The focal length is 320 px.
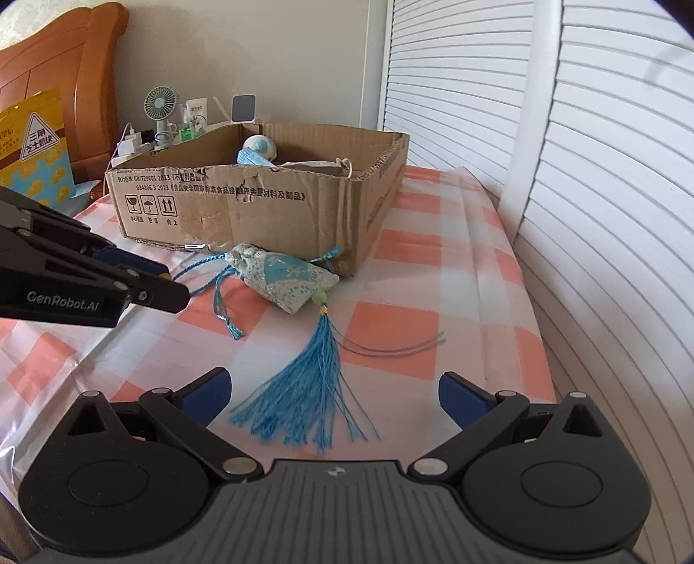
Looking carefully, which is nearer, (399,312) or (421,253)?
(399,312)

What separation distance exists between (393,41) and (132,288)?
1.018m

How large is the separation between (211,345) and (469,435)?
15.9cm

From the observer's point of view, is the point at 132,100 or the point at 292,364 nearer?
the point at 292,364

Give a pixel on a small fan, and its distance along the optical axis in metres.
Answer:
[161, 106], 0.686 metres

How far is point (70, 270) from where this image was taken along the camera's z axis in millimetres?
94

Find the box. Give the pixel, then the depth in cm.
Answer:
(243, 208), 22.0 cm

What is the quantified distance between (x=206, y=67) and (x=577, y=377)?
1177 millimetres

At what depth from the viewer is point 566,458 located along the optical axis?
49mm

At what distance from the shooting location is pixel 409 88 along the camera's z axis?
27.39 inches

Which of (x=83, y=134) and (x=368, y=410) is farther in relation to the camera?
(x=83, y=134)

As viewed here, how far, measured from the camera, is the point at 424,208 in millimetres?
344

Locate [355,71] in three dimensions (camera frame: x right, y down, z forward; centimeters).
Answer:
(6.4, -73.9, 87.0)

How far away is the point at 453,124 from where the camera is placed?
20.77 inches

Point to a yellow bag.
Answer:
[35,143]

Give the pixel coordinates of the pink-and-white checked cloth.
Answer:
(434, 269)

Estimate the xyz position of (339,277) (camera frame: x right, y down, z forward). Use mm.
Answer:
(3, -14, 236)

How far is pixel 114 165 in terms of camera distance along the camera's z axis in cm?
70.5

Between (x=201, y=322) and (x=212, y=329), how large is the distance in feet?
0.039

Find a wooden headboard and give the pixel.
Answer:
(91,87)

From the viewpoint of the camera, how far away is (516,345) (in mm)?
183

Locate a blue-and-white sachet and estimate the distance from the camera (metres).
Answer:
(291, 278), 0.203 metres

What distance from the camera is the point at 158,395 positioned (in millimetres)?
81
